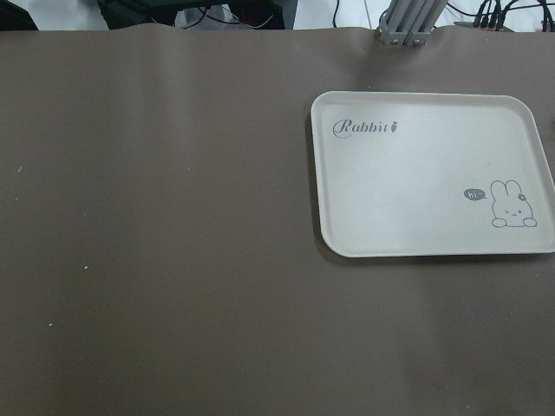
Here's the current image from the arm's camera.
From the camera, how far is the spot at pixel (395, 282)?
459 millimeters from the camera.

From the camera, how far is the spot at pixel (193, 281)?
437 millimeters from the camera.

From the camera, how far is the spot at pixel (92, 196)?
458 millimeters from the camera.

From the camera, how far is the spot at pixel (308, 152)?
505 millimeters from the camera.

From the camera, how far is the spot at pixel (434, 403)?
419 millimeters from the camera.

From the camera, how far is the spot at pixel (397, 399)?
416 millimeters from the camera.

